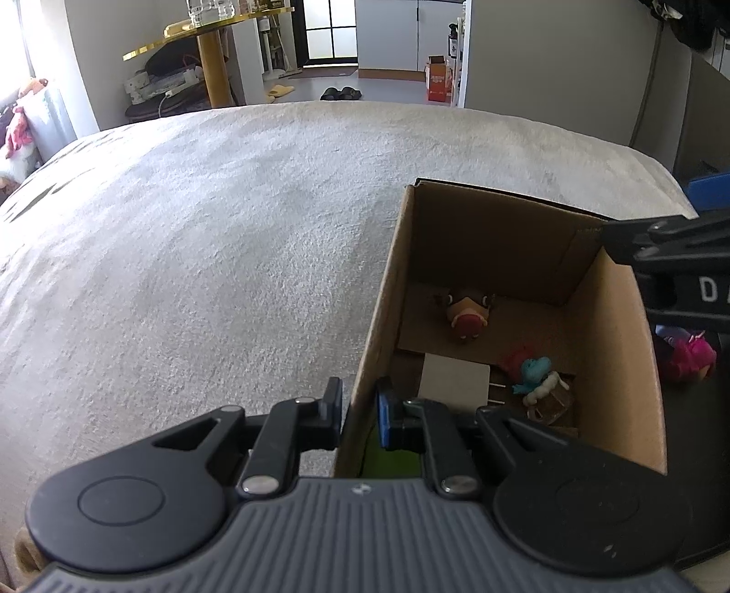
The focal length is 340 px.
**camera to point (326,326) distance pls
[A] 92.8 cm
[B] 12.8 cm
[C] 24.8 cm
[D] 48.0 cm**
[C] 24.8 cm

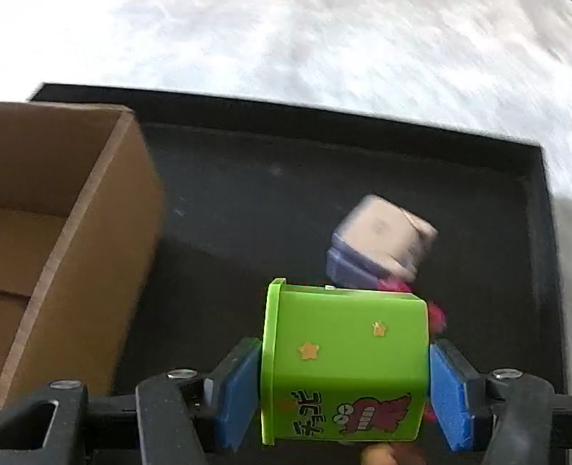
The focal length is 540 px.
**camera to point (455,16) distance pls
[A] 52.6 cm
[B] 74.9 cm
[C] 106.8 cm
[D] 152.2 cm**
[A] 52.6 cm

